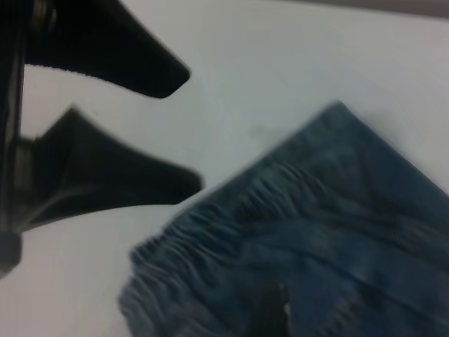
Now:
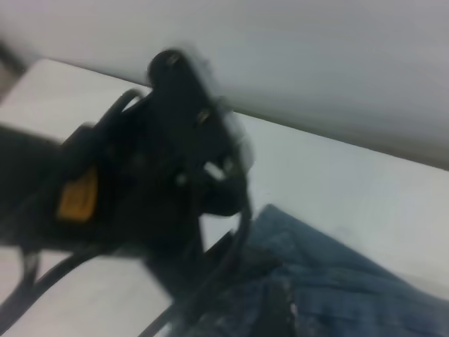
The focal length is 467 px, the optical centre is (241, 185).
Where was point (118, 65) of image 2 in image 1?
out of view
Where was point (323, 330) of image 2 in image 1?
[411, 327]
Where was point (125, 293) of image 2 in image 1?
[117, 259]
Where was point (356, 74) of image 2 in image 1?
out of view
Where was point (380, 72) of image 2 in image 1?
out of view
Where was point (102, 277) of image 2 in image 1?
[90, 237]
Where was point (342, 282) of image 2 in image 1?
[442, 241]
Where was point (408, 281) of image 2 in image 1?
out of view
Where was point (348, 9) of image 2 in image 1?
out of view
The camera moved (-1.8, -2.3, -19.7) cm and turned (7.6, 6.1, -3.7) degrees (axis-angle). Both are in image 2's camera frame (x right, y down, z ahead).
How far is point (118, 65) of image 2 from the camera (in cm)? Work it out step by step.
In image 1: out of view, so can't triangulate
Depth by eye: about 84.9 cm
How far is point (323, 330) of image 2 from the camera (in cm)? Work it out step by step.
In image 1: (411, 327)
Lens distortion: small
With the camera's turn undone = (411, 327) rotated by (-7.6, -6.1, 3.7) degrees = (352, 402)
Disparity in y = 402 - 330 = 72 px
Pixels from centre = 402 - 185 = 217 px
Depth = (focal length * move down - pixels from centre * move ahead) / disparity = (467 * (-2.3) - 217 * (-19.7)) / 72 = (-1074.1 - (-4274.9)) / 72 = 3200.8 / 72 = 44.5 cm
